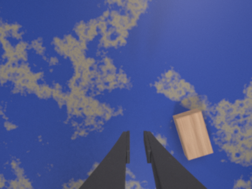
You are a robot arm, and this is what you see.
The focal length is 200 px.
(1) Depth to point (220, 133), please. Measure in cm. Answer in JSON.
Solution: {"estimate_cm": 21.6}
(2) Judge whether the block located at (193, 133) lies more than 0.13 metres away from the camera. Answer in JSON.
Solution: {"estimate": true}
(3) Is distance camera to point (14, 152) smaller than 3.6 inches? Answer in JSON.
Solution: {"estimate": false}
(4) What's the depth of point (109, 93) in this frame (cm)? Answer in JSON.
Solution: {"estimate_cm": 21.3}
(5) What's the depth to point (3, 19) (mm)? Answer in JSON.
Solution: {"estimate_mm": 205}
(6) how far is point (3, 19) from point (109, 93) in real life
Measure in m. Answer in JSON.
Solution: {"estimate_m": 0.135}
